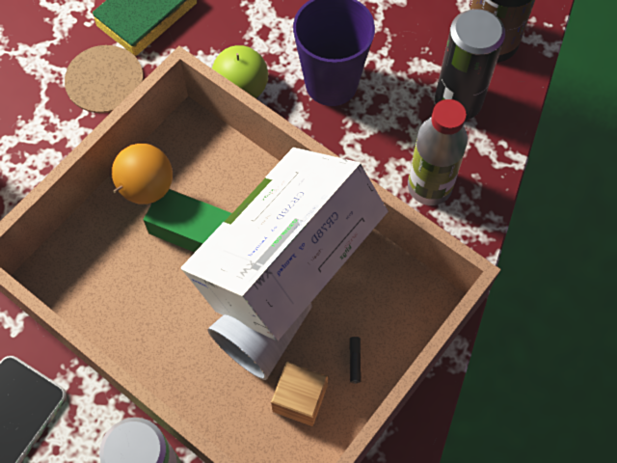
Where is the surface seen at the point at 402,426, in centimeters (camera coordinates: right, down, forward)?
(8.9, 18.5, 88.8)

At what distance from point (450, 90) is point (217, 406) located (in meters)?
0.400

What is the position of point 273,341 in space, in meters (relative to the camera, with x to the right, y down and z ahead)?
(-0.032, 0.101, 0.857)

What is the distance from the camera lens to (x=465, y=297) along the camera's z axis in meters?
0.860

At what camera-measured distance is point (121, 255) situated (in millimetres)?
954

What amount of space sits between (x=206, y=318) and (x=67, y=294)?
0.142m

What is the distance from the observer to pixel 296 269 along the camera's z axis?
0.816 metres

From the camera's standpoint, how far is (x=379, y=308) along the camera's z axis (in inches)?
36.69

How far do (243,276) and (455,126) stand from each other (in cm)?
23.7

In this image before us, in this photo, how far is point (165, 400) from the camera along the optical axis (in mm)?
894

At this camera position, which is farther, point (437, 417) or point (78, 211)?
point (78, 211)

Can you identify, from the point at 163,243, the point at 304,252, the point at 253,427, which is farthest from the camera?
the point at 163,243

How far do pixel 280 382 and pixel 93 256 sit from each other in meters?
0.243

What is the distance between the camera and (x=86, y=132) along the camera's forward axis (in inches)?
39.97

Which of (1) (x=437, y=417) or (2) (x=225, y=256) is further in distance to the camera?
(1) (x=437, y=417)

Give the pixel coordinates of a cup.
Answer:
(333, 40)

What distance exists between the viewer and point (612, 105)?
80.71 inches

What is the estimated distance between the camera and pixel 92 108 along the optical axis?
1.023 metres

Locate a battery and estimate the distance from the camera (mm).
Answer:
(355, 360), 900 mm
